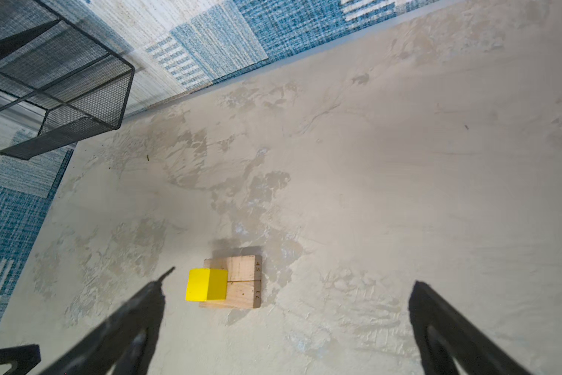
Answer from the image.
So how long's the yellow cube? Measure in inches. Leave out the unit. 1.6
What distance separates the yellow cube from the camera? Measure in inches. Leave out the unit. 10.3
